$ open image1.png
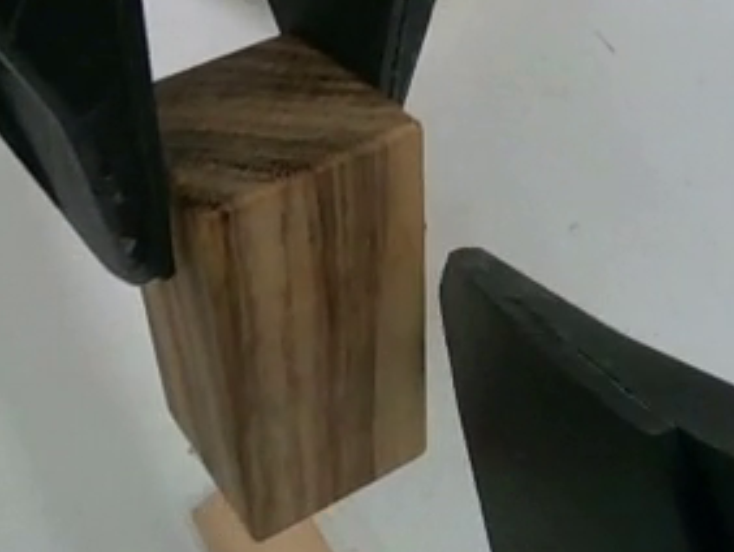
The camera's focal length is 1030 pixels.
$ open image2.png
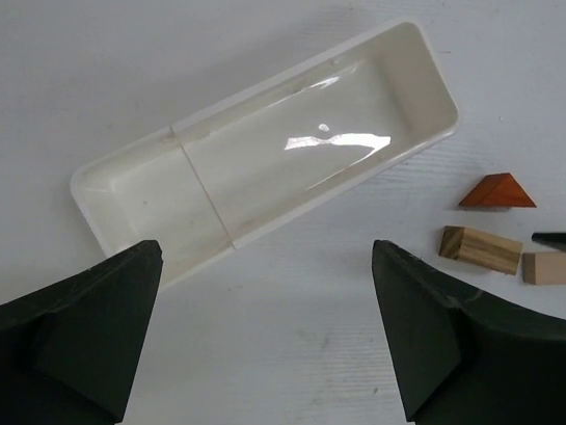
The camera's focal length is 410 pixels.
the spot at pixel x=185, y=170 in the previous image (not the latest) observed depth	0.119 m
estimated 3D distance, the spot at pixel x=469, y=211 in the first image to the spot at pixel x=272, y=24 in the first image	0.106 m
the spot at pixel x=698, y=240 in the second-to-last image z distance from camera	0.361 m
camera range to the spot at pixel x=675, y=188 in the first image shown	0.369 m
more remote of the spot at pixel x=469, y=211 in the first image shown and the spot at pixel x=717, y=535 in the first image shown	the spot at pixel x=469, y=211 in the first image shown
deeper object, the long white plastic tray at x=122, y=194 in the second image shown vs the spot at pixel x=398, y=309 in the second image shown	the long white plastic tray at x=122, y=194 in the second image shown
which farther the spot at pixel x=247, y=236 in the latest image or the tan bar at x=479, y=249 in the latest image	the tan bar at x=479, y=249 in the latest image
